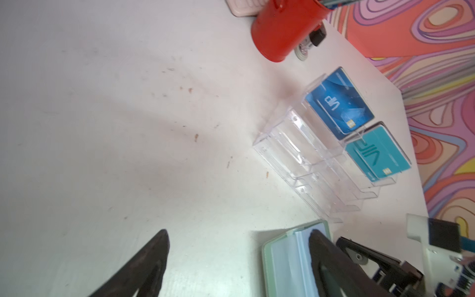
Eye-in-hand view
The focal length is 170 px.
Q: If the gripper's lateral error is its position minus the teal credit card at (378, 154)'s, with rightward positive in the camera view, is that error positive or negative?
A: Negative
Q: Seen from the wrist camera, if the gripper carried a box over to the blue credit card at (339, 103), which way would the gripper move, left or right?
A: Right
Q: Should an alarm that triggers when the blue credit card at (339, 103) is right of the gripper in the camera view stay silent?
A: No
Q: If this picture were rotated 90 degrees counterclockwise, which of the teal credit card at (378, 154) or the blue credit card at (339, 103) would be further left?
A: The blue credit card
